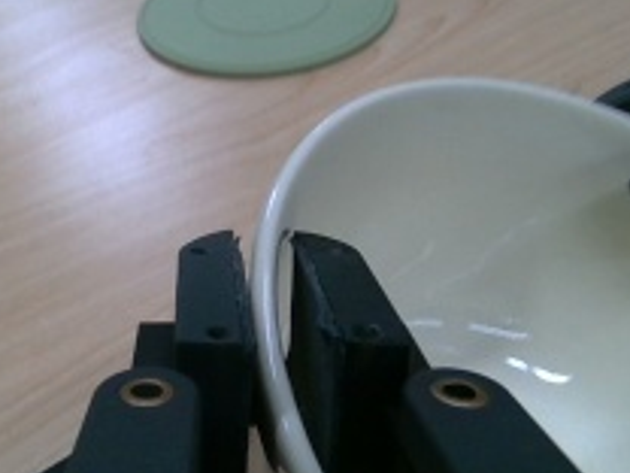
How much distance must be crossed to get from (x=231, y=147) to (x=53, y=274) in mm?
108

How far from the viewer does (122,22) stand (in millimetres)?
414

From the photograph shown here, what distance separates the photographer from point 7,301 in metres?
0.254

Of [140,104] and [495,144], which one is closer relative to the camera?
[495,144]

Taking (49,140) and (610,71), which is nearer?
(49,140)

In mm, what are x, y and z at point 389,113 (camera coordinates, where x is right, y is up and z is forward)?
(14, 24, 135)

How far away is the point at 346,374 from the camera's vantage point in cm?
7.7

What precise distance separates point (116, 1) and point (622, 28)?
1.002ft

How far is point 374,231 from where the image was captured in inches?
5.79

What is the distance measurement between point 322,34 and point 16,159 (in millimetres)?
185

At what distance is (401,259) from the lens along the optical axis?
0.518ft

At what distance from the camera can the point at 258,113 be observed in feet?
1.115

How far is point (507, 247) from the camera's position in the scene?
6.42 inches

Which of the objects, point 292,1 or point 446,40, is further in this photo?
point 292,1

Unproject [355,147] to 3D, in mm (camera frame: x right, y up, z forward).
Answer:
(7, 17, 129)

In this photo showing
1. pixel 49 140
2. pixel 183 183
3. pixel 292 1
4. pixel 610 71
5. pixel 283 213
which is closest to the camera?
pixel 283 213

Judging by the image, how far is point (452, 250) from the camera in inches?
6.38

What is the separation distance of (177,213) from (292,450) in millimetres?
225

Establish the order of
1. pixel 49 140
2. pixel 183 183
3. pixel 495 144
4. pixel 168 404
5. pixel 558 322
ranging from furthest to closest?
pixel 49 140, pixel 183 183, pixel 558 322, pixel 495 144, pixel 168 404

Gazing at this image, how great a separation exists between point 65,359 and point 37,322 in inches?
0.91

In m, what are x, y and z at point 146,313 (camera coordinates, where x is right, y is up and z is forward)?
(-0.066, -0.030, 0.250)

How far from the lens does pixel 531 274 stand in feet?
0.545

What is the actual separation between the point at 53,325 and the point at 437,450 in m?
0.216
